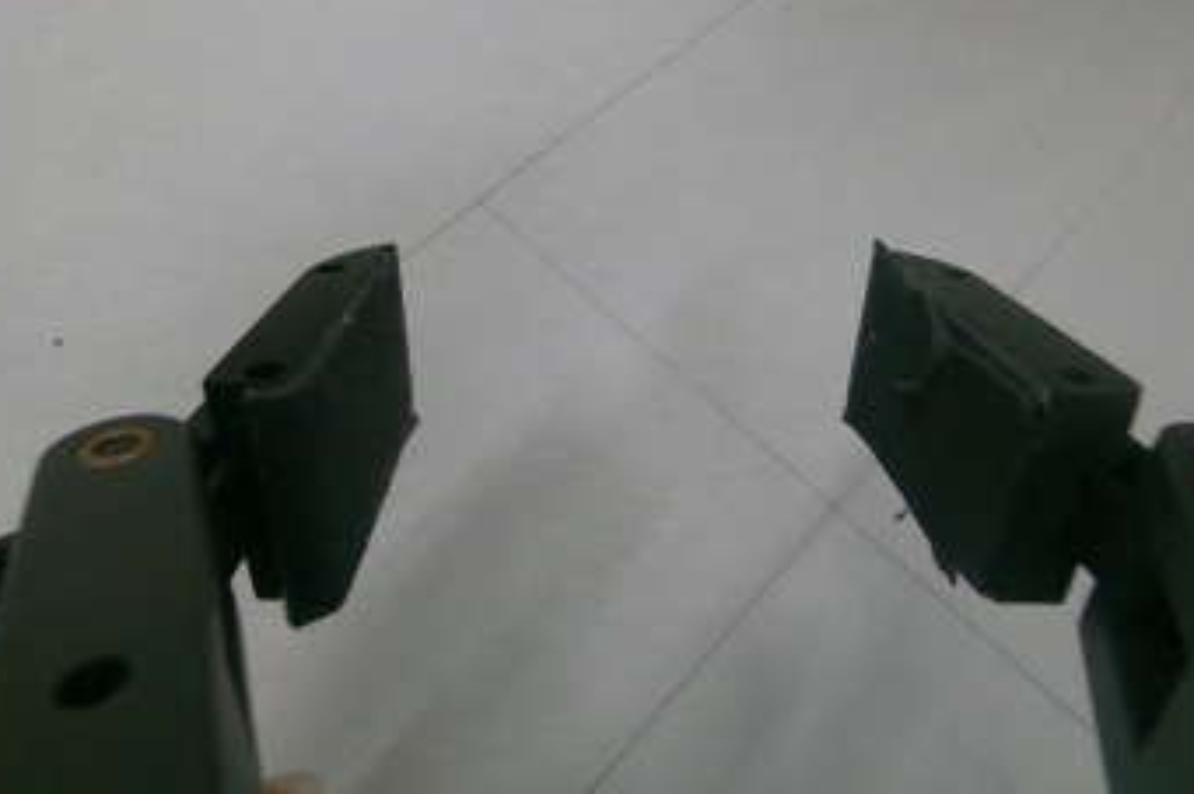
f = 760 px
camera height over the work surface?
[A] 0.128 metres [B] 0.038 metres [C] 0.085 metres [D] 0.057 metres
[A] 0.128 metres

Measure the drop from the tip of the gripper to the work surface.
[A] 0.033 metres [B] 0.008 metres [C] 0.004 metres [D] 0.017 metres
[A] 0.033 metres

